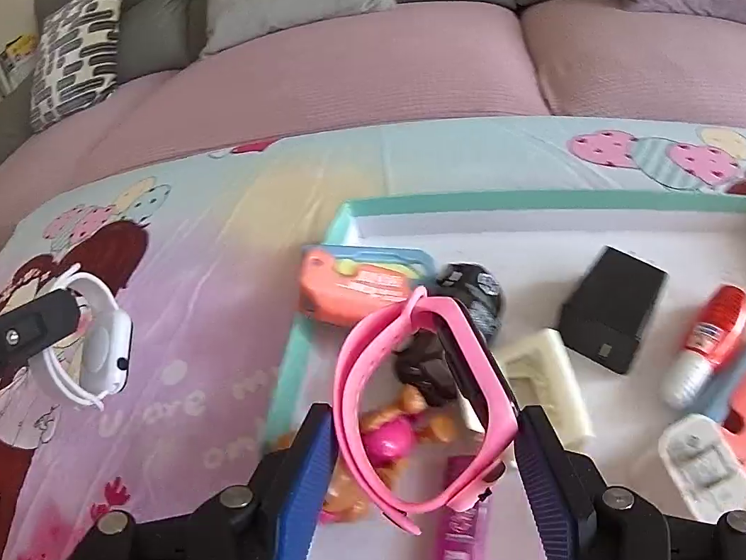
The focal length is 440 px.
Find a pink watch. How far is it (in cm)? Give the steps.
Position in the image: (384, 329)
Endpoints: (365, 318), (472, 506)
Span in the image = √((472 - 365)² + (506 - 318)²) = 216 px
Real span ≈ 6.3 cm
Depth = focal length · real span / span in the image = 440 · 6.3 / 216 = 12.8 cm
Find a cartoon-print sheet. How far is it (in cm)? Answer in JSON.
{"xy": [195, 242], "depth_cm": 30.9}
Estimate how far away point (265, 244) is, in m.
0.293
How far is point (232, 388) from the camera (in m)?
0.228
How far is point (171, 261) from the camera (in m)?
0.300
